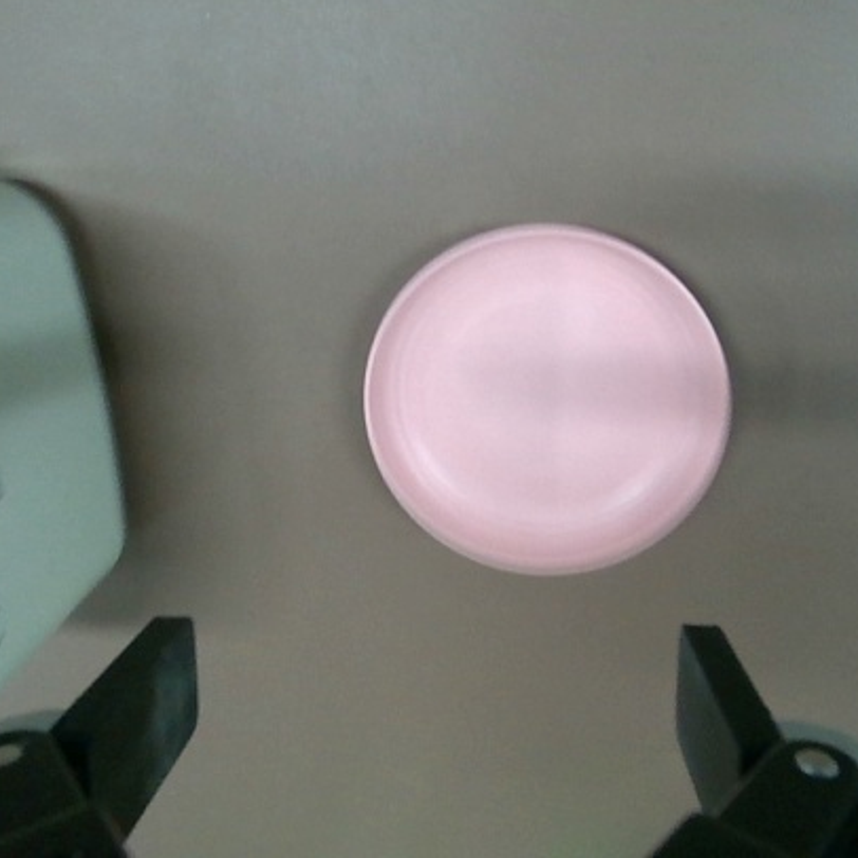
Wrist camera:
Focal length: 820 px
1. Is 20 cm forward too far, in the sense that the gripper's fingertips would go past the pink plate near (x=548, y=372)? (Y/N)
N.
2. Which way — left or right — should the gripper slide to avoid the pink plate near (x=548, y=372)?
Left.
